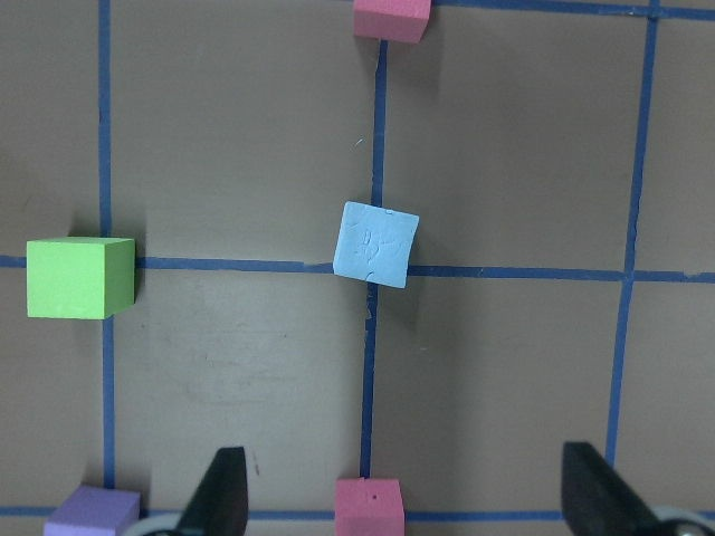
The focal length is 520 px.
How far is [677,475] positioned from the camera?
0.512 meters

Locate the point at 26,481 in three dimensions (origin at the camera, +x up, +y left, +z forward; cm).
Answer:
(-20.0, 31.5, 48.6)

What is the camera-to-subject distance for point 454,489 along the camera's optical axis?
50.4cm

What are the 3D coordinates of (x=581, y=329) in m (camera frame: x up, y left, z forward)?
(-0.057, -0.210, 0.492)

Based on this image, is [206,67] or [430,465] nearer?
[206,67]

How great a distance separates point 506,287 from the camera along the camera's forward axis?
48.5 centimetres

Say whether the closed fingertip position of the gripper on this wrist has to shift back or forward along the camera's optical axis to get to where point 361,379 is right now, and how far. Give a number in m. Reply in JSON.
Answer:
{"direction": "forward", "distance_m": 0.329}

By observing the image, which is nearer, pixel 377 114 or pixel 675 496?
pixel 377 114

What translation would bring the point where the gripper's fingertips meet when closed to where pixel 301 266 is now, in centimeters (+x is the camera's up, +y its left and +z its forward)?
(6.1, 6.7, 31.6)

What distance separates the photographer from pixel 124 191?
1.518ft

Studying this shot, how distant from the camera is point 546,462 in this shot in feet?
1.656

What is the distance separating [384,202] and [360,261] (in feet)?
0.268

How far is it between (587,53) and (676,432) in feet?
1.225

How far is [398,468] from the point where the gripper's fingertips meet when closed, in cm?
36.5

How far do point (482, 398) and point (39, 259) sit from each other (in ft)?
1.315

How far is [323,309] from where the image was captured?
48.1cm

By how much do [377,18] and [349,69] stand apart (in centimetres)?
5.9

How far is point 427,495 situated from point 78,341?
0.359 m

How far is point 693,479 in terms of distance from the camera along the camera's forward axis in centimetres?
51.3

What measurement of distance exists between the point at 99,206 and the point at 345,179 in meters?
0.221

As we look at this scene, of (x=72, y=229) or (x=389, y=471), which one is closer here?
(x=72, y=229)

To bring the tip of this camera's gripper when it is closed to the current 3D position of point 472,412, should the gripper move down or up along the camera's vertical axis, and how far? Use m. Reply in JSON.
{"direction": "down", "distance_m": 0.079}

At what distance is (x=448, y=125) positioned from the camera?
46.7 centimetres

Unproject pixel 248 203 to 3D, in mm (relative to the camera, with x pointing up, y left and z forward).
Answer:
(60, 101, 469)

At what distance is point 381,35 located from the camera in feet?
1.461
